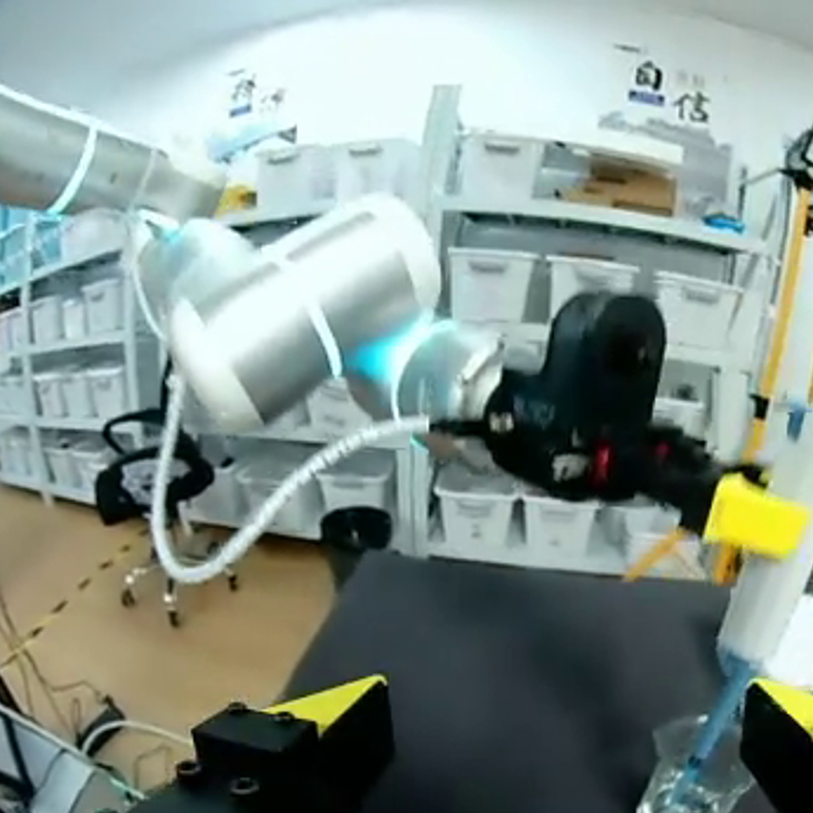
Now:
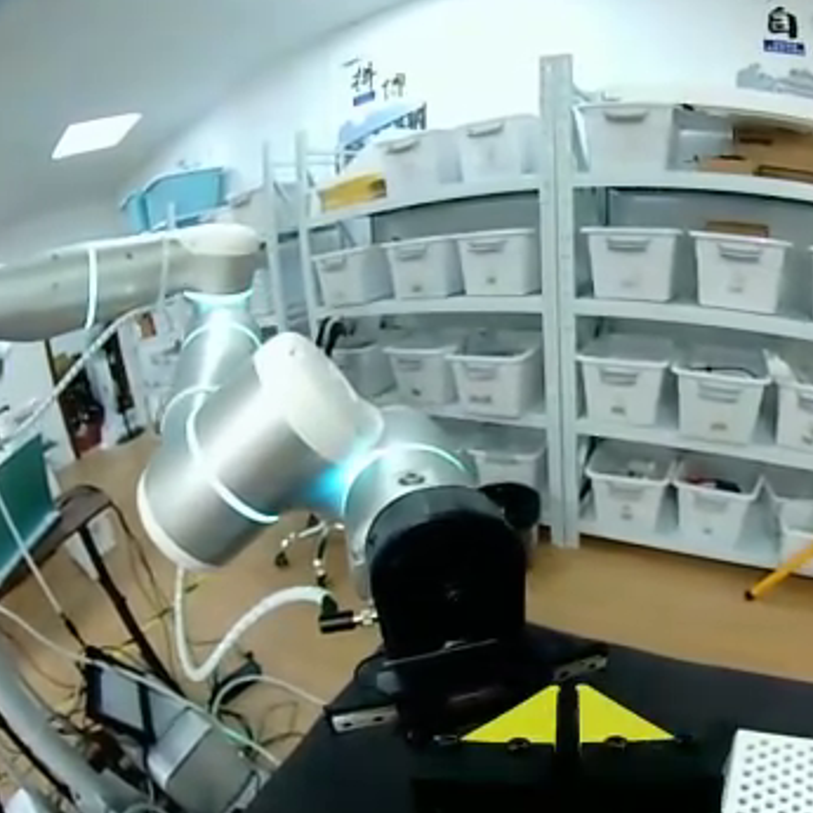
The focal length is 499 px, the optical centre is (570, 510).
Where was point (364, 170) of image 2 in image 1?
[237, 180]
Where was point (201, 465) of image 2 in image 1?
[295, 293]
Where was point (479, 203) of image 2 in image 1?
hidden
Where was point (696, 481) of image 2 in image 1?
[541, 495]
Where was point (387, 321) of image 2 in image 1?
hidden
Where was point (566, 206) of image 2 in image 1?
[434, 227]
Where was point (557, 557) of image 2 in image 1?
hidden
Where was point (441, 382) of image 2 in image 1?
hidden
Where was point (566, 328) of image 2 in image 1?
hidden
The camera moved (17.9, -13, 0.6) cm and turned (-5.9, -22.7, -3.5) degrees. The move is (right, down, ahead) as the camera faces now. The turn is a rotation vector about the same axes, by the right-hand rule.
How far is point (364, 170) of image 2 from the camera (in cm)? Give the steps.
Match in image 1: (237, 180)
Lens distortion: too large to triangulate
Depth ≈ 151.0 cm
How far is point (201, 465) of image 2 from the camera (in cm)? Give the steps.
Match in image 1: (295, 293)
Lens distortion: too large to triangulate
Depth ≈ 24.6 cm
